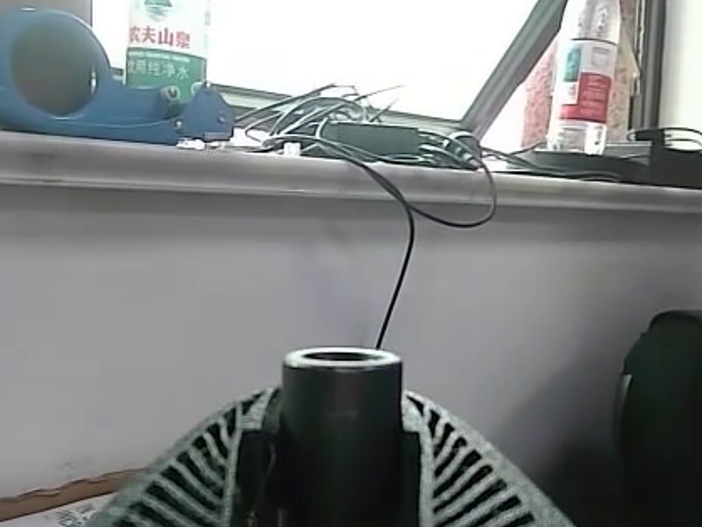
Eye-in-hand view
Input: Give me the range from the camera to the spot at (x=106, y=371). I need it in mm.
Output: It's 509 mm away.
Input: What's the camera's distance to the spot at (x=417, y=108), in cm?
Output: 87.3 cm, roughly.
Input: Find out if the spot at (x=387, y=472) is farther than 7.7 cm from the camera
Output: Yes.
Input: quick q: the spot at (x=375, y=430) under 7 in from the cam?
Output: Yes.
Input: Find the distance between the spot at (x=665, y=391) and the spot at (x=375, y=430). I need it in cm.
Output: About 63.5 cm.
